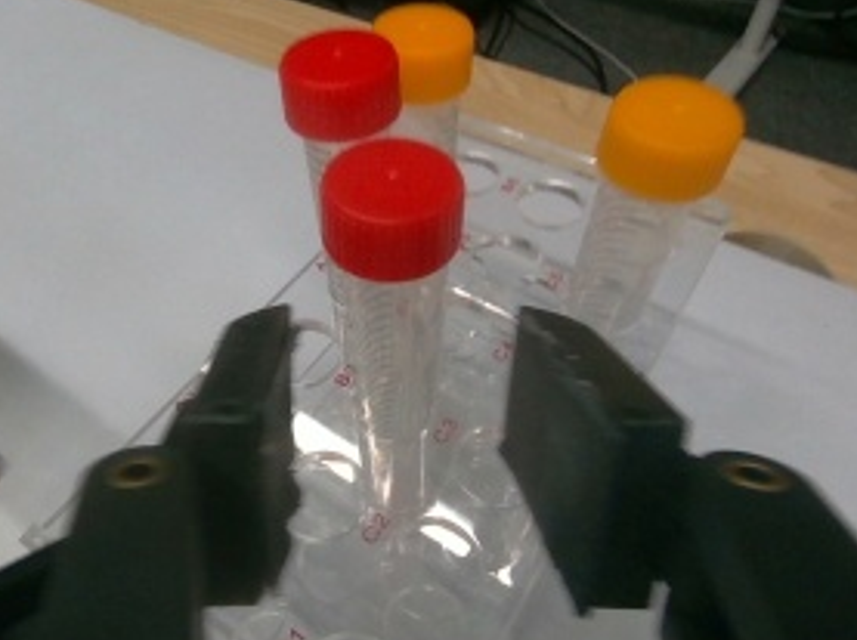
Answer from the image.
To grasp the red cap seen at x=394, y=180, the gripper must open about 1.9 cm.
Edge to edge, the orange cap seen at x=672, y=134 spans 1.9 cm.
